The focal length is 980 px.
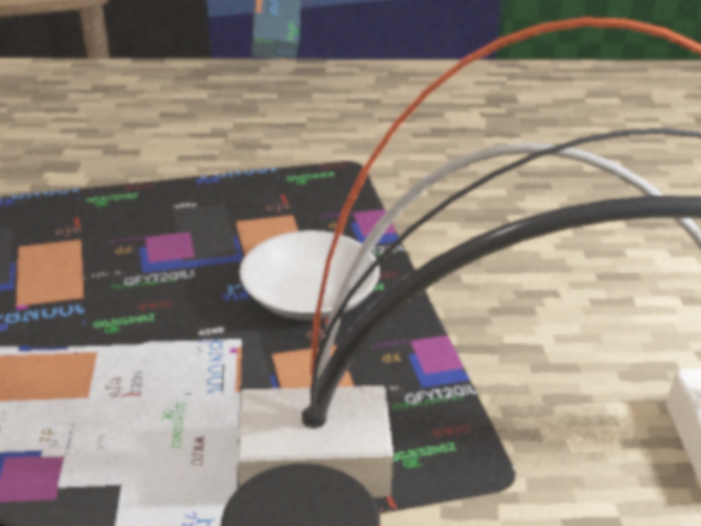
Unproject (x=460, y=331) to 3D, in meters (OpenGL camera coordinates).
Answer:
(0.087, -0.055, -0.772)

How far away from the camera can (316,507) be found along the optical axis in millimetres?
496

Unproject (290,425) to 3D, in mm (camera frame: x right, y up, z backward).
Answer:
(-39, -104, -626)

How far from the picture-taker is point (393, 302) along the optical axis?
566 mm

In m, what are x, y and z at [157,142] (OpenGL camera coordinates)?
(-0.197, 0.122, -1.015)

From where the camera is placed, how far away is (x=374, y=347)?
754 mm

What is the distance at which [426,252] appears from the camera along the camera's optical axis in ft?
2.823

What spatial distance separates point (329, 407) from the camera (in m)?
0.639

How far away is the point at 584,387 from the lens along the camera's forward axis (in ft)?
2.365

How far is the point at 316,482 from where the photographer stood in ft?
1.674

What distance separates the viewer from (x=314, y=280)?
81.7 centimetres

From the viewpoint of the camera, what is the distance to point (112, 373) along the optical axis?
0.726m
